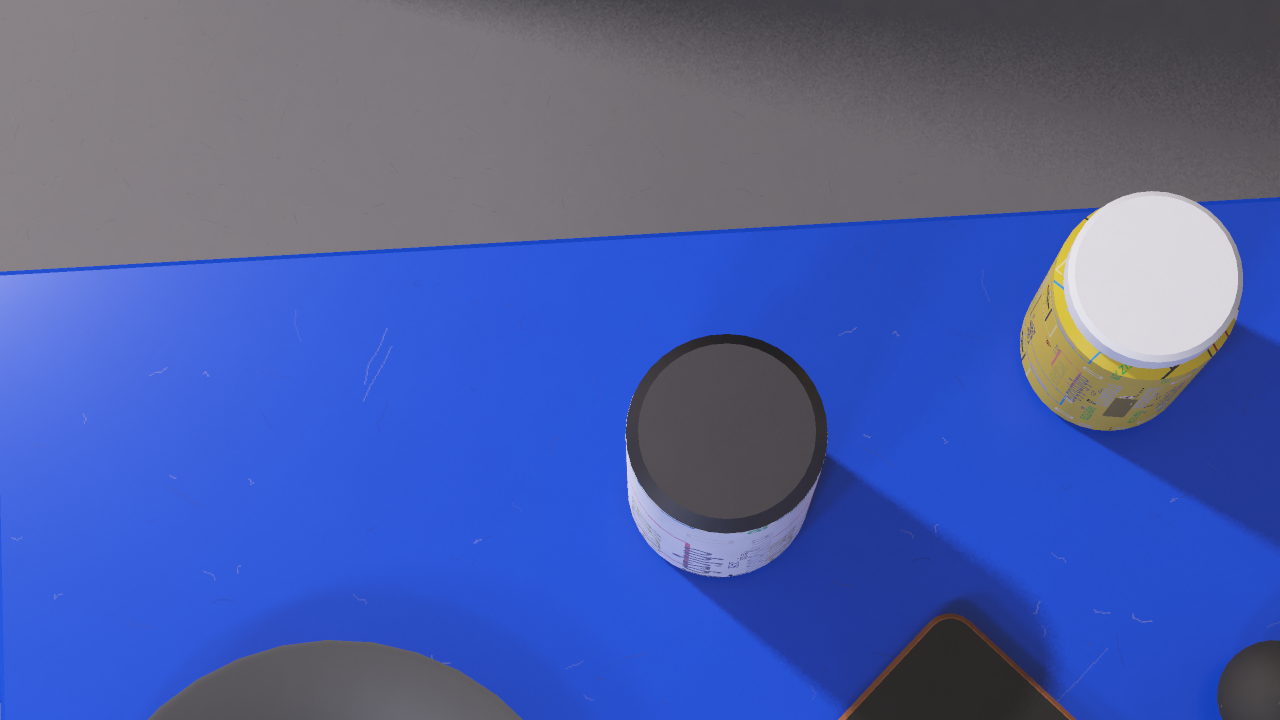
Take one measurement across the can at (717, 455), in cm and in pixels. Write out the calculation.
Real span ≈ 6.4 cm
Edge pixels: (626, 455), (824, 455)
Span in the image = 824 - 626 = 198 px
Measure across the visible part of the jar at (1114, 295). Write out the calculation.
Real span ≈ 6.1 cm
Edge pixels: (1061, 248), (1198, 371)
Span in the image = √((1198 - 1061)² + (371 - 248)²) = 184 px
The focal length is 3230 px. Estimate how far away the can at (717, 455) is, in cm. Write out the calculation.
Depth = focal length × real span / span in the image = 3230 × 6.4 / 198 = 104.4 cm
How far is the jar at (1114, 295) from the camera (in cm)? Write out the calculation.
Depth = focal length × real span / span in the image = 3230 × 6.1 / 184 = 107.1 cm
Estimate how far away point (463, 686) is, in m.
1.13
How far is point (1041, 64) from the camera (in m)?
1.86
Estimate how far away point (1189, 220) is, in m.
1.06
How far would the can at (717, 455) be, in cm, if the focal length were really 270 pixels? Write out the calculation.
Depth = focal length × real span / span in the image = 270 × 6.4 / 198 = 8.7 cm
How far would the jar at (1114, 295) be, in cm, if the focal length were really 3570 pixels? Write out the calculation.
Depth = focal length × real span / span in the image = 3570 × 6.1 / 184 = 118.4 cm
